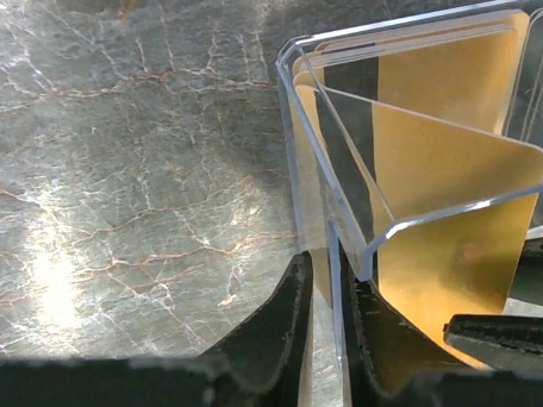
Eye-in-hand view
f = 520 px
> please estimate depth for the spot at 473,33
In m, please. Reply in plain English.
The spot at 473,33 is at a depth of 0.128 metres.
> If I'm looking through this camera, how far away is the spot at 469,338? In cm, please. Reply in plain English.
Looking through the camera, the spot at 469,338 is about 11.1 centimetres away.
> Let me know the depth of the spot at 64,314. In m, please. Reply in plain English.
The spot at 64,314 has a depth from the camera of 0.168 metres.
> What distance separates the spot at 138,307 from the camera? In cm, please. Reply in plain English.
The spot at 138,307 is at a depth of 17.5 centimetres.
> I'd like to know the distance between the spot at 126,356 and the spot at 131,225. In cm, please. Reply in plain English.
The Euclidean distance from the spot at 126,356 to the spot at 131,225 measures 6.6 centimetres.
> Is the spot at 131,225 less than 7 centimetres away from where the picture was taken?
No
